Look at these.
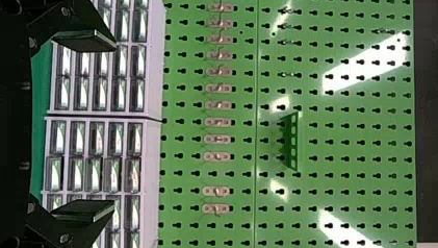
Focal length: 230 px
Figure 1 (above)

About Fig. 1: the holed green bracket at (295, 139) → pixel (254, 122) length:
12.6 cm
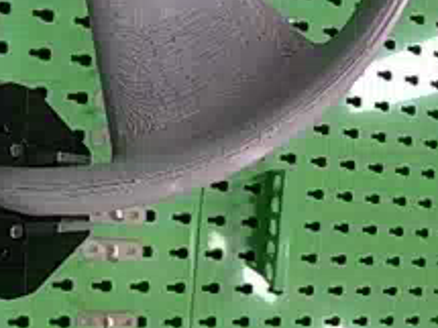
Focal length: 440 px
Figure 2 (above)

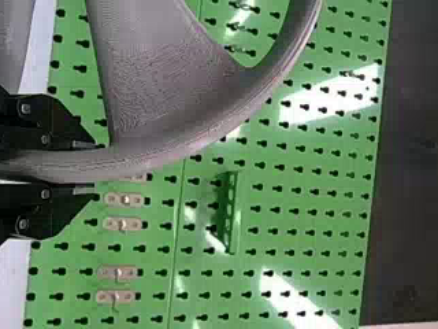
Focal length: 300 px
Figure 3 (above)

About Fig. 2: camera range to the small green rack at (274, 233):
60.0 cm
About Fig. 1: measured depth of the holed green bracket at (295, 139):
60.6 cm
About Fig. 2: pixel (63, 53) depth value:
60.1 cm
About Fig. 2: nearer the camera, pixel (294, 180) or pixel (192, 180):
Pixel (192, 180)
